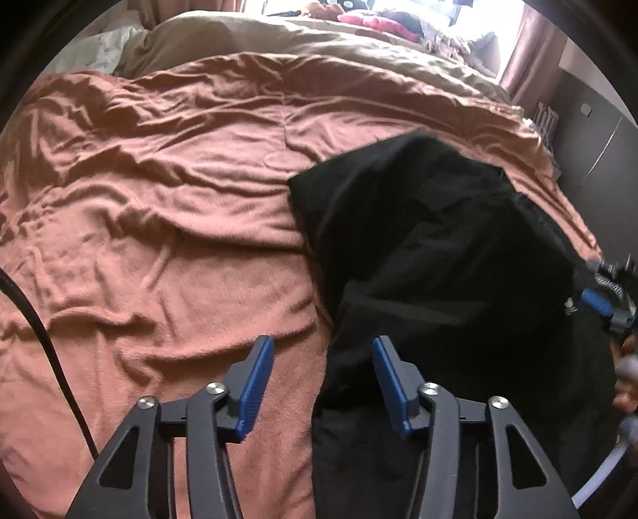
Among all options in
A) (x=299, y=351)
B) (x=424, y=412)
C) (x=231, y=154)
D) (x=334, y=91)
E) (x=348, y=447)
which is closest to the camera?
(x=424, y=412)

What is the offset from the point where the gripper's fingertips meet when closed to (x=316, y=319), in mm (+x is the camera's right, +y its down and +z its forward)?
(-3, -6, 32)

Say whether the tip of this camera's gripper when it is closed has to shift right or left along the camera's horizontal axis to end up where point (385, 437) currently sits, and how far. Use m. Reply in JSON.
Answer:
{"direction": "right", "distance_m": 0.036}

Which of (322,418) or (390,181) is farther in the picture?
(390,181)

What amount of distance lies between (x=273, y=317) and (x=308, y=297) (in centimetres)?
2.9

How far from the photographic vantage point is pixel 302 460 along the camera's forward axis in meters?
0.11

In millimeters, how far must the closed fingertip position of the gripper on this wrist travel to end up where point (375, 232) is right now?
76

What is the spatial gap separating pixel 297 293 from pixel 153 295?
108mm

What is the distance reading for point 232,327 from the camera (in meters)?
0.15

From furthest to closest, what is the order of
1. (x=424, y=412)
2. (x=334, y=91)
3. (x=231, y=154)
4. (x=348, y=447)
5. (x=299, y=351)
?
(x=334, y=91) > (x=231, y=154) > (x=299, y=351) > (x=348, y=447) > (x=424, y=412)

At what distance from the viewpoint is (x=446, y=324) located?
0.11 meters

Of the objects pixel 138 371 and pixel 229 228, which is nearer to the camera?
pixel 138 371

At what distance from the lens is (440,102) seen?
1.306 ft

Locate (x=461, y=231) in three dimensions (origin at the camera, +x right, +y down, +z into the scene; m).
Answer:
(0.080, -0.026, 0.122)

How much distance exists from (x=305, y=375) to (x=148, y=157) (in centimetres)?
30.0

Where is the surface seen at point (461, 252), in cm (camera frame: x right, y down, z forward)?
(7.7, -1.3, 11.8)

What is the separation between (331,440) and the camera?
11.1 cm

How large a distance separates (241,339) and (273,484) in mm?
91

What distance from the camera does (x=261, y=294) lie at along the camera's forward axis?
0.543 ft

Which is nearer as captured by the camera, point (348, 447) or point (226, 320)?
point (348, 447)

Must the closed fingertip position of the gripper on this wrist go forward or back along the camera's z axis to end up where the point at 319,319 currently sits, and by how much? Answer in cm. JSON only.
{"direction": "forward", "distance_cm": 3.2}

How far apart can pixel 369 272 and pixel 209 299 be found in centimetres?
10.9

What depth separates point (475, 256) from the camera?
0.11 meters

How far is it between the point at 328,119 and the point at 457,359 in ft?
1.23

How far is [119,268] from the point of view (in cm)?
15.4

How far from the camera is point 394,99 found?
389 mm

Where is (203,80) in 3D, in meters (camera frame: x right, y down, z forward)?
(-0.244, -0.406, 0.341)
